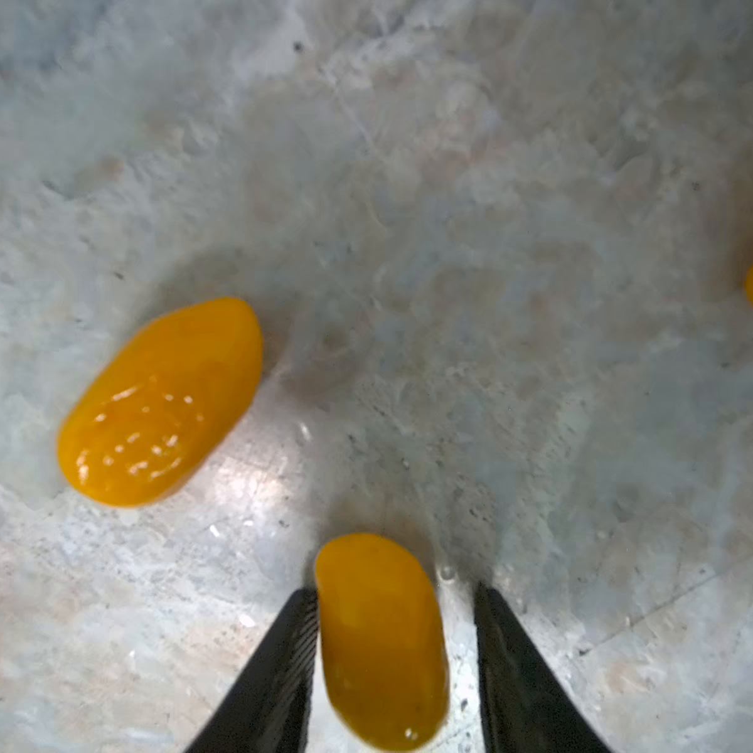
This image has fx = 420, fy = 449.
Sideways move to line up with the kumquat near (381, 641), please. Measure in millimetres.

left 1 millimeter

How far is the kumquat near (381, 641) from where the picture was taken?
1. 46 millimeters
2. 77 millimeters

2. 77 millimeters

